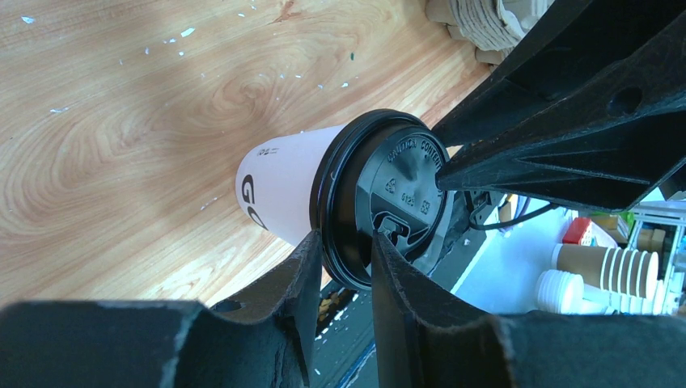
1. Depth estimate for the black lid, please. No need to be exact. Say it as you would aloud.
One hundred fifty millimetres.
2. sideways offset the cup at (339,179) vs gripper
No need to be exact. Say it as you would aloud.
Three millimetres to the left.
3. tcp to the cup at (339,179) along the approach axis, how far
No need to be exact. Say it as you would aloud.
Fifteen millimetres.
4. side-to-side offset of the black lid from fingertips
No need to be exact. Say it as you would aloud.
Twelve millimetres to the right.
